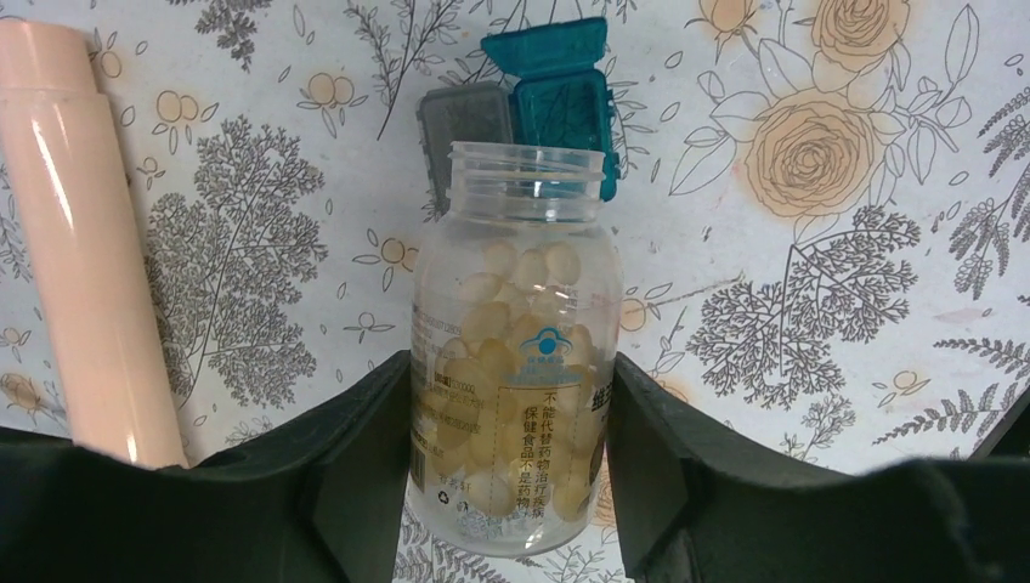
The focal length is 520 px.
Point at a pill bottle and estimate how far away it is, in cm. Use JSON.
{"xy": [520, 267], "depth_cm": 10.3}
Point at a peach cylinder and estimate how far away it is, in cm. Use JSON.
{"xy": [66, 173], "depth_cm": 17.5}
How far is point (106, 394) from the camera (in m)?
0.196
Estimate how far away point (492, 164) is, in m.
0.103
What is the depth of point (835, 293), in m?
0.181
